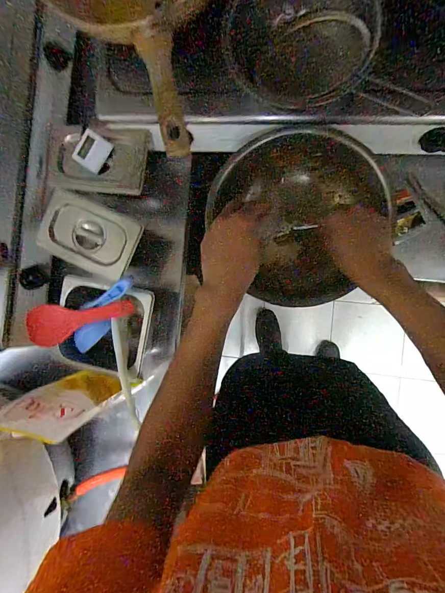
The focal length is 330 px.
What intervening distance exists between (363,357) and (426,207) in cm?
87.3

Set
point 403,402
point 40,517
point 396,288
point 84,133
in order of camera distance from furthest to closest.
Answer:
point 403,402, point 84,133, point 40,517, point 396,288

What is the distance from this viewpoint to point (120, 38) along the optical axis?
0.49m

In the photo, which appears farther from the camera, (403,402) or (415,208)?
(403,402)

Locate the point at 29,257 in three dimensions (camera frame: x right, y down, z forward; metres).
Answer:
(-0.375, -0.076, 0.637)

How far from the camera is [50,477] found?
529mm

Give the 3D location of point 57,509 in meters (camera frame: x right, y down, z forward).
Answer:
(-0.266, 0.344, 0.531)

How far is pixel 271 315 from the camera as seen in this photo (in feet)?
4.48

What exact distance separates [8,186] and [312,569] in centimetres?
67.9

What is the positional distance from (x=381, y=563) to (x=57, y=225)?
0.62 meters

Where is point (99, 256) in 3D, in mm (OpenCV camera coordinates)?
(-216, -69, 576)

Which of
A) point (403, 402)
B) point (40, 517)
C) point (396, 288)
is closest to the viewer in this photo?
point (396, 288)

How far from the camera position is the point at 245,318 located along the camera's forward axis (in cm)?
141.3

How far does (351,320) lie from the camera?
1.34 metres

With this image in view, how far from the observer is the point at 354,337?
134.0 centimetres

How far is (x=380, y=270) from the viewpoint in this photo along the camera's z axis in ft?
1.37

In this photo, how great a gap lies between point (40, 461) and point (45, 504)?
2.52 inches

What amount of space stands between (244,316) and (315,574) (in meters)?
1.21

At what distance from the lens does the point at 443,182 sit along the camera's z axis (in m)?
0.57

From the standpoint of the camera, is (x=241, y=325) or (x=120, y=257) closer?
(x=120, y=257)

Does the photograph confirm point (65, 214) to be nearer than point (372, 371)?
Yes

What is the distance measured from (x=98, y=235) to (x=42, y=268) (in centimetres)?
18.0

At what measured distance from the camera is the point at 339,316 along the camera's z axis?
1.35 m
